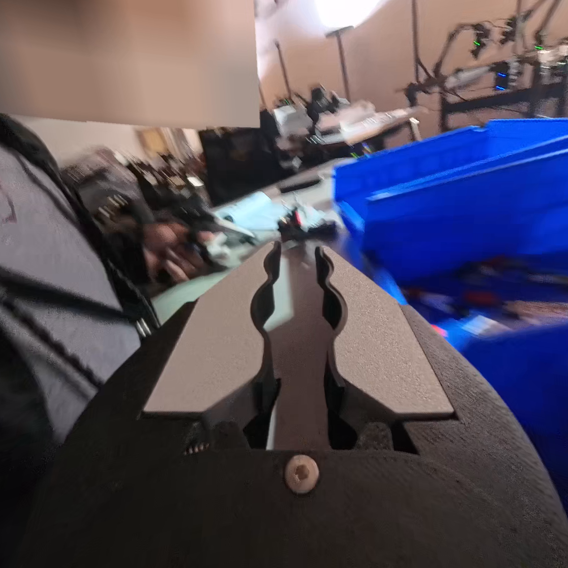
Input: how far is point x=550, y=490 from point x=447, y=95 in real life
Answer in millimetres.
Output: 4167
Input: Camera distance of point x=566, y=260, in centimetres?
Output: 27.4
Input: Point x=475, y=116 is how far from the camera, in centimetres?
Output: 303.9
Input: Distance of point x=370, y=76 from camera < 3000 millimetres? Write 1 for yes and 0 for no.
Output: 0
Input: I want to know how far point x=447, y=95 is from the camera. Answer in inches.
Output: 122.0
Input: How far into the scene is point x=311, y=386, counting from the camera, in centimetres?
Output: 24.9
